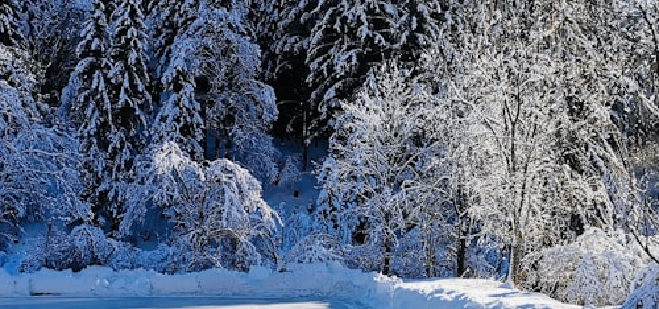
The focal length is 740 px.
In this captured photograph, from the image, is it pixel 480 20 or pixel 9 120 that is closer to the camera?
pixel 480 20

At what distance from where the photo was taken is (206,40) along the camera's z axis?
3098cm

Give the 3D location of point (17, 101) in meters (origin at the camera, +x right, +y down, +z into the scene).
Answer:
(-9.50, -1.61, 23.36)

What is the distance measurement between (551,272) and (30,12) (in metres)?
28.4

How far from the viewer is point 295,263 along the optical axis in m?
23.0

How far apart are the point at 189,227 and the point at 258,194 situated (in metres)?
2.46

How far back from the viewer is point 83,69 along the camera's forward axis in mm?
29082

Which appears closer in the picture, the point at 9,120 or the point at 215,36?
the point at 9,120

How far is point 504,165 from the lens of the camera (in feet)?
57.4

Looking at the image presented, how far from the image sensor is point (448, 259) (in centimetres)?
2492

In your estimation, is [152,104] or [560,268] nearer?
[560,268]

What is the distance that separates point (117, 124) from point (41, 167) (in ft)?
19.1

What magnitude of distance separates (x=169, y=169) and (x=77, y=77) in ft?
27.6

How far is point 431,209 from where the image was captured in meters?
24.0

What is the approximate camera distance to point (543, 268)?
1531 cm

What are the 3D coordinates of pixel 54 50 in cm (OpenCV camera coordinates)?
(-1293, -484, 3611)

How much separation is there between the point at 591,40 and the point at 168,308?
32.0 ft

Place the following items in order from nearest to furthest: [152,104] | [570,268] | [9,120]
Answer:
[570,268] → [9,120] → [152,104]

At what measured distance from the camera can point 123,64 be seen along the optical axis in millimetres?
28900

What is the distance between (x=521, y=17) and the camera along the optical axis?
58.0ft

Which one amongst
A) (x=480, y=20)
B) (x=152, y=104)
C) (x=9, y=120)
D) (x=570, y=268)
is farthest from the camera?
(x=152, y=104)

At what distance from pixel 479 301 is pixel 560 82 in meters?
5.14

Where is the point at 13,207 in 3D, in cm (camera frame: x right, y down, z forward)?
(-974, 167, 2344)
